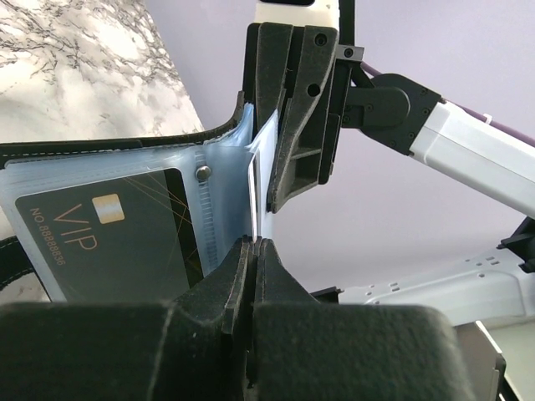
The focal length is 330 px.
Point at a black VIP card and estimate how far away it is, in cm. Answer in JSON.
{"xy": [115, 241], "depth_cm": 13.7}
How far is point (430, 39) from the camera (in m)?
0.50
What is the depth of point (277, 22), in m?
0.20
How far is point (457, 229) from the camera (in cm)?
64.0
